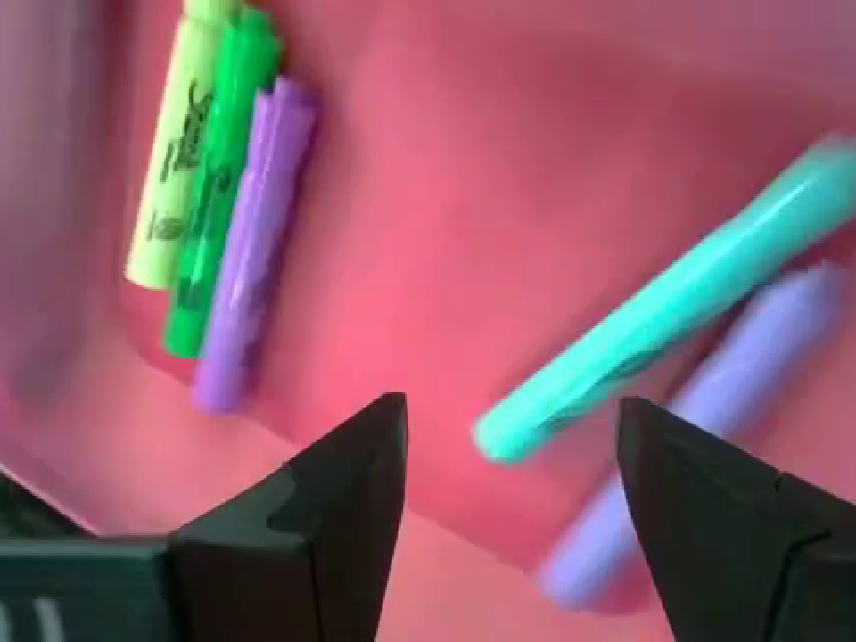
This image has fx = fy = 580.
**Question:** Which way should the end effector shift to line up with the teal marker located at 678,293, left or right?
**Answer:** Right, no doubt.

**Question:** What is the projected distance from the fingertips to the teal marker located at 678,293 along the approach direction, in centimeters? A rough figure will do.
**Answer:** Approximately 5 cm.

